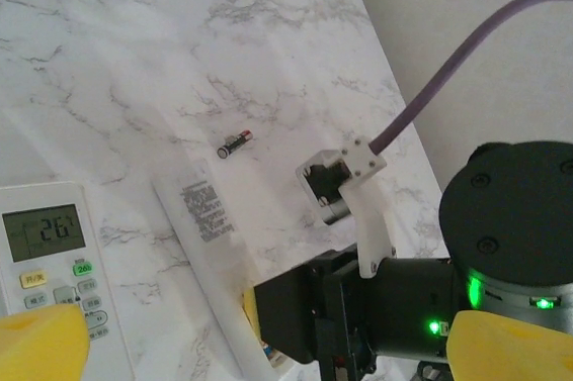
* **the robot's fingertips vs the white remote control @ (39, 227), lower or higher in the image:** lower
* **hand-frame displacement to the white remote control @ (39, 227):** 5.0 inches to the left; 1.8 inches down; 4.4 inches forward
